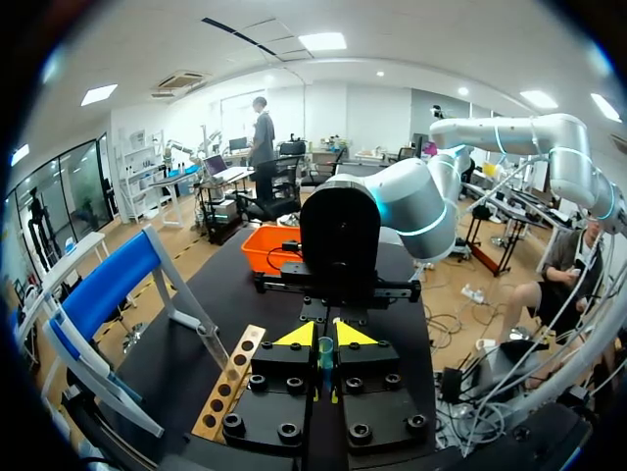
The photo places the spot at x=469, y=335 at a depth of 115 centimeters.
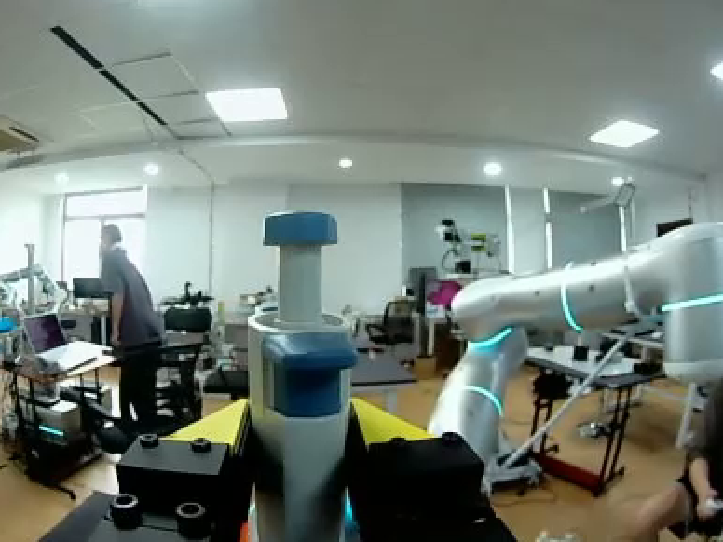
The photo places the spot at x=448, y=338 at a depth of 485 centimeters.
